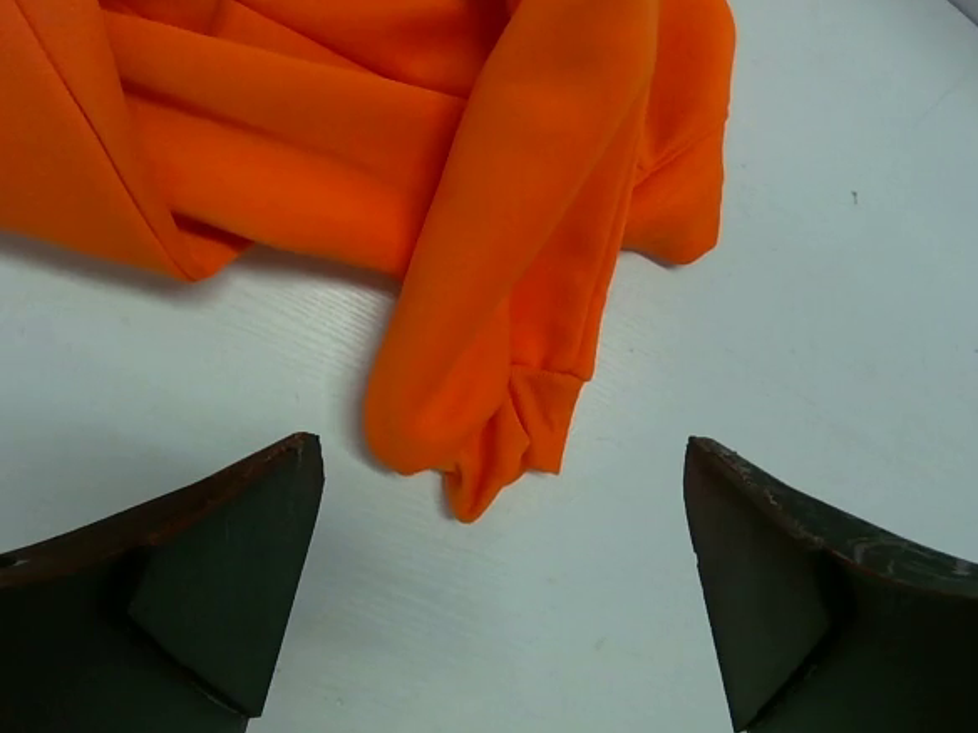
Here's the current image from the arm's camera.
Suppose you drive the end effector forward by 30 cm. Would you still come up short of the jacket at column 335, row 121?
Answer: no
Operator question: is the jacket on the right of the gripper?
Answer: no
